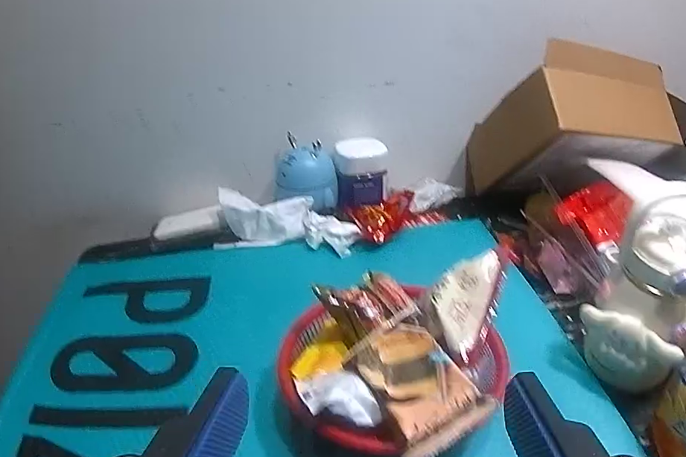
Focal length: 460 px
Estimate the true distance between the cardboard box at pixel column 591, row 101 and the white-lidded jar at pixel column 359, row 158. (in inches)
12.1 inches
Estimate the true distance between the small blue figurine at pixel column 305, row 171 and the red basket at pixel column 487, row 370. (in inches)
14.2 inches
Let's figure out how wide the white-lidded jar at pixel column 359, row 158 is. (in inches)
2.6 inches
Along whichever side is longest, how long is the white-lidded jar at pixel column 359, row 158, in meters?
0.096 meters
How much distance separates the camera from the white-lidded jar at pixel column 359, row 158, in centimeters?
59.8 centimeters
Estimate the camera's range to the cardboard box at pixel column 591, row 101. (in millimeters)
484 millimeters
